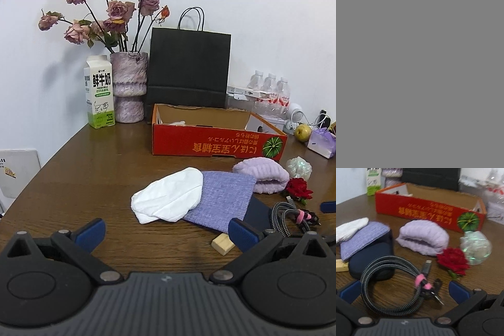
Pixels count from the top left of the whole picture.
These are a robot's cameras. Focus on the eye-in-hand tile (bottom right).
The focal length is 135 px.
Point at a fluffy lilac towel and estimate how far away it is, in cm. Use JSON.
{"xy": [423, 236], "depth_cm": 23.3}
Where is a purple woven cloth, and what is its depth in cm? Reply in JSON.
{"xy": [363, 240], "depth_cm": 22.4}
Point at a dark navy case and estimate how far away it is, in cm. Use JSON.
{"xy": [369, 250], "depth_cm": 22.1}
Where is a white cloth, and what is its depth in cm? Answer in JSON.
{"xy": [347, 231], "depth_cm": 26.9}
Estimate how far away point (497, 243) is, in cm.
31.4
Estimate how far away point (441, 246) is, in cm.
23.0
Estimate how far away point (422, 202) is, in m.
0.342
